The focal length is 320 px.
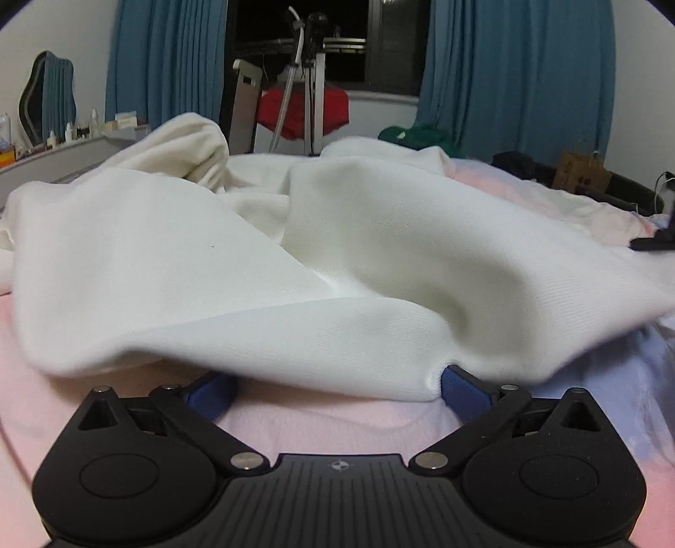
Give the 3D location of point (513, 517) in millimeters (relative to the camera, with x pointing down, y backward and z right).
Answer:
(41, -40, 31)

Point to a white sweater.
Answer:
[380, 253]

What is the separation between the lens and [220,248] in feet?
0.57

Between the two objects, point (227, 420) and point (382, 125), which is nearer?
point (227, 420)

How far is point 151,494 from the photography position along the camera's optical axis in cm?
4.3

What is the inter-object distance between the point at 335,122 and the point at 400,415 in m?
1.33

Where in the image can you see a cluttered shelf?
(63, 152)

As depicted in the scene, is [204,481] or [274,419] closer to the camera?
[204,481]

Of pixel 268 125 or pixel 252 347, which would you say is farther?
pixel 268 125

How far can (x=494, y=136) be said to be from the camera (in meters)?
1.46

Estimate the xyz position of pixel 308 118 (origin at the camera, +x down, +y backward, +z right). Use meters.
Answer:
(-0.707, -1.134, -0.139)

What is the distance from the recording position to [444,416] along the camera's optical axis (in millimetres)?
131

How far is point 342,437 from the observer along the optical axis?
125 millimetres

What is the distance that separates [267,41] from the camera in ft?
5.27

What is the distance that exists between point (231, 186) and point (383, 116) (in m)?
1.42

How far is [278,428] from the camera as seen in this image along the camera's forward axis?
0.413 ft

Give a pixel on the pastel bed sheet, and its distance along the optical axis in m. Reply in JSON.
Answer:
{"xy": [317, 426], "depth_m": 0.128}

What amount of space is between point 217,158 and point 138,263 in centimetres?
23.0

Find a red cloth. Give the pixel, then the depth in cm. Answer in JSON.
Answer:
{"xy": [295, 112], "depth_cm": 111.8}

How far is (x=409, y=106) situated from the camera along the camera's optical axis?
1.46m

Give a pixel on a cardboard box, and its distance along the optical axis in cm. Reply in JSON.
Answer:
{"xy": [582, 173], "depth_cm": 126.5}

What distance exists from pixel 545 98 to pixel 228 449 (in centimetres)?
206.6
